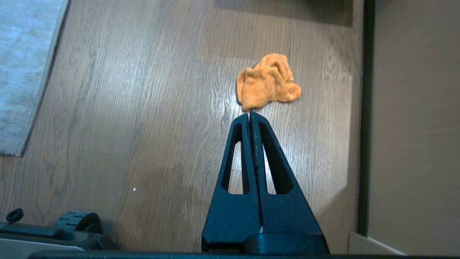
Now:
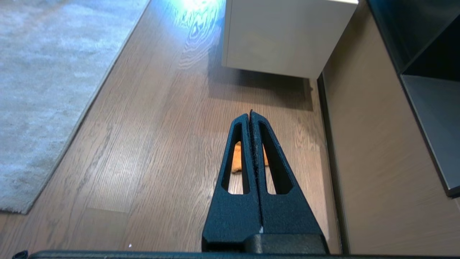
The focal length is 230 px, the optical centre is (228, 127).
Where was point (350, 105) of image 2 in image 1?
[414, 26]
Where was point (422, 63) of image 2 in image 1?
out of view
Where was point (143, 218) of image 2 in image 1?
[145, 161]
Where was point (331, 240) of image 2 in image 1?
[348, 186]
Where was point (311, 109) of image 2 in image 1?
[350, 24]
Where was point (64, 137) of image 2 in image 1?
[39, 66]
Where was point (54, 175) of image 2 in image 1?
[40, 113]
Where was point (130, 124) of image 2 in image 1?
[117, 48]
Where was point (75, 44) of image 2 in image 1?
out of view
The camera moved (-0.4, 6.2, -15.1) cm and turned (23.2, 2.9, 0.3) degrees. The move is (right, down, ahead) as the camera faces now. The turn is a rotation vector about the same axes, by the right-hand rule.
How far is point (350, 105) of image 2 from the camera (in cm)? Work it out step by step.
In image 1: (414, 26)
Lens distortion: too large to triangulate
Depth by eye ≈ 71.0 cm
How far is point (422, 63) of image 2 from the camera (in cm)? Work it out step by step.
In image 1: out of view, so can't triangulate
Depth by eye ≈ 50.5 cm
